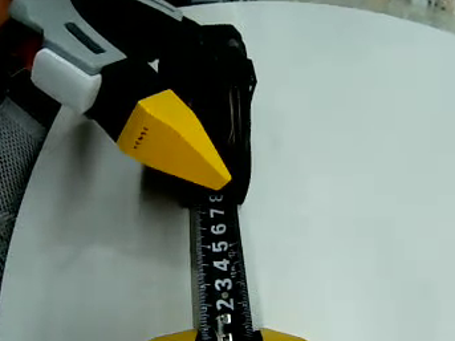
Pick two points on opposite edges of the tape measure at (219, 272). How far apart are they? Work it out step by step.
Actual size: about 2.3 cm
Endpoints: (194, 276), (244, 270)
Apparent size = sqrt((244 - 194)^2 + (276 - 270)^2) = 50 px
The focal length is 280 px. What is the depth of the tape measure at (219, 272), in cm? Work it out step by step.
Depth = focal length * actual size / apparent size = 280 * 2.3 / 50 = 12.9 cm
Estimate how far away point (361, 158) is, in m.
0.185
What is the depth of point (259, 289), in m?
0.139
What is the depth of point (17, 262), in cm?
14.7
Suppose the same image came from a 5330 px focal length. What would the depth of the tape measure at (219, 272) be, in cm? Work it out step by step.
Depth = focal length * actual size / apparent size = 5330 * 2.3 / 50 = 245.2 cm
